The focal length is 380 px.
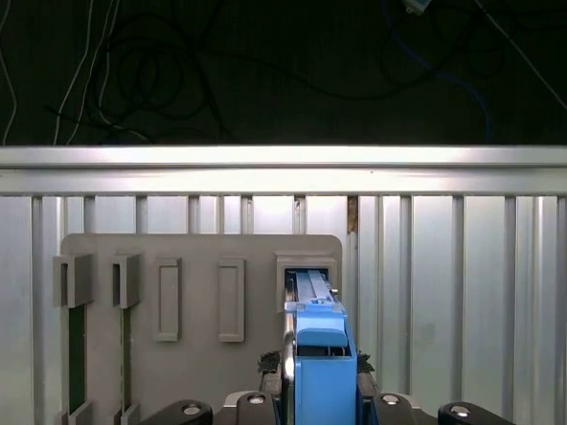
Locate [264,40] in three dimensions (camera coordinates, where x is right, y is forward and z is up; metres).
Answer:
(-0.055, 1.119, 0.505)

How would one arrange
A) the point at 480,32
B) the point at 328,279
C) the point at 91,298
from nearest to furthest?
the point at 328,279
the point at 91,298
the point at 480,32

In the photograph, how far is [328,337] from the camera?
132 mm

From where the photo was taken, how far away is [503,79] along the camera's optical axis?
111.4 centimetres

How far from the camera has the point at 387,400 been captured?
0.110 metres

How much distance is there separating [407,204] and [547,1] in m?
1.239

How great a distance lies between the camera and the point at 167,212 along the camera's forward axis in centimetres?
28.5

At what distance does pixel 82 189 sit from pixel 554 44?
1351mm

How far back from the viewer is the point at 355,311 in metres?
0.285

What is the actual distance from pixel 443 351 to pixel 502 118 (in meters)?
1.057

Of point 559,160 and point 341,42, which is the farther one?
point 341,42

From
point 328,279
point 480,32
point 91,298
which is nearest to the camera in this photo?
point 328,279

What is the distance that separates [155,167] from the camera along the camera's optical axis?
287 millimetres

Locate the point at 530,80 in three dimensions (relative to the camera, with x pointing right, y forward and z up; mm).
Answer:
(732, 1114, 391)

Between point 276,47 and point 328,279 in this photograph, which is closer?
point 328,279

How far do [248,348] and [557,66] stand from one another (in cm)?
130.1

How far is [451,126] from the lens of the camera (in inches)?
44.01

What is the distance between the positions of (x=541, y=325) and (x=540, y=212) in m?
0.087

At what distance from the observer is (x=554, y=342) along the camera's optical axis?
283 mm

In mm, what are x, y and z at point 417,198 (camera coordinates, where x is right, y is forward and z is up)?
(101, 285, 10)

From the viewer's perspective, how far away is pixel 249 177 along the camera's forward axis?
0.938 ft

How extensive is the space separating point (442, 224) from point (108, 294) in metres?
0.252

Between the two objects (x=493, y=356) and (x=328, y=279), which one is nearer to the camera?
(x=328, y=279)
